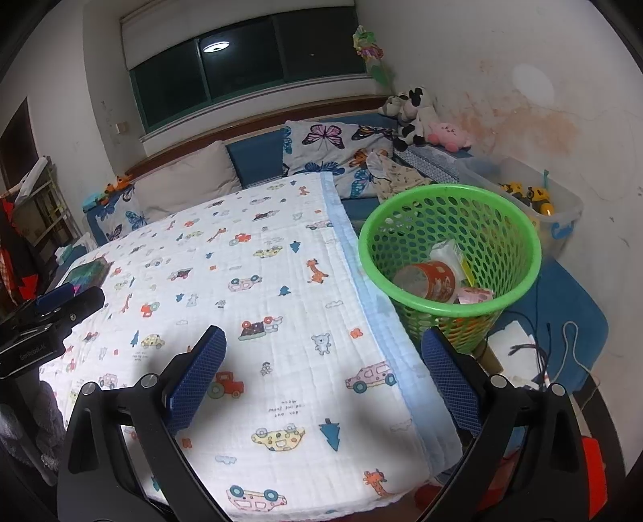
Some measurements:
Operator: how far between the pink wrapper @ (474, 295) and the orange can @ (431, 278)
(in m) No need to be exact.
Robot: 0.11 m.
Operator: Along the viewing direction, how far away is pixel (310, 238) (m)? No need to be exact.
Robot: 0.41 m.
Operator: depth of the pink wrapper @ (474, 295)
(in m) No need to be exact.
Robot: 0.34 m.
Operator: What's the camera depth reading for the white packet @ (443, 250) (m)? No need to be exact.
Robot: 0.42 m.
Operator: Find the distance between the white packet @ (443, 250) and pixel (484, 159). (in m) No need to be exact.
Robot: 0.65 m.
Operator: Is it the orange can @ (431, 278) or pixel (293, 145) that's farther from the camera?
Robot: Pixel (293, 145).
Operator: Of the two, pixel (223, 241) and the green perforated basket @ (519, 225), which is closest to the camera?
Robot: The green perforated basket @ (519, 225).
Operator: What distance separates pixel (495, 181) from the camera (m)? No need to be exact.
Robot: 0.81 m.
